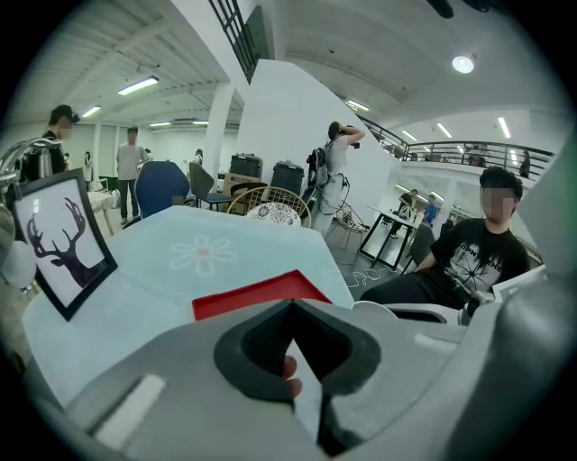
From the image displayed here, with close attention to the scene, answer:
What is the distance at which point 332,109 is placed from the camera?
2286 millimetres

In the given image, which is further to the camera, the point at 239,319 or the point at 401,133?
the point at 401,133

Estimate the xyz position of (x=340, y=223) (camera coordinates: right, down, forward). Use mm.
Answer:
(631, -105, 1638)

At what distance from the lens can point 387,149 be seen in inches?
155.23

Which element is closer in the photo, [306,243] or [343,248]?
[306,243]

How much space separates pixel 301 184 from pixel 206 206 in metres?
1.776

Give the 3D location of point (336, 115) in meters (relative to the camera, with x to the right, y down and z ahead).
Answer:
(1.023, -2.544, 2.344)

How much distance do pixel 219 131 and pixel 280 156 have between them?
127.8cm

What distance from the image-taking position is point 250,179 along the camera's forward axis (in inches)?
84.57

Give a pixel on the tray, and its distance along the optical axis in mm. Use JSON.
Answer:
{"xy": [256, 294], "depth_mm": 212}

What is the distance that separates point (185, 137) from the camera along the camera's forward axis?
3307mm

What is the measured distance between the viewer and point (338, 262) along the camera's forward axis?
1.659 metres

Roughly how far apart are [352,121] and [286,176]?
2100 millimetres

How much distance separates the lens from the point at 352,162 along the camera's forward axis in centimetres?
275.9

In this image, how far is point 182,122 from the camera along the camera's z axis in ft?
10.144

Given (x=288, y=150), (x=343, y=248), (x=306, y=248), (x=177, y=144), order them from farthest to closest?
(x=177, y=144) > (x=288, y=150) > (x=343, y=248) > (x=306, y=248)

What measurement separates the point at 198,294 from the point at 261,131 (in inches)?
125.24

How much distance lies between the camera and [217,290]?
0.203 metres
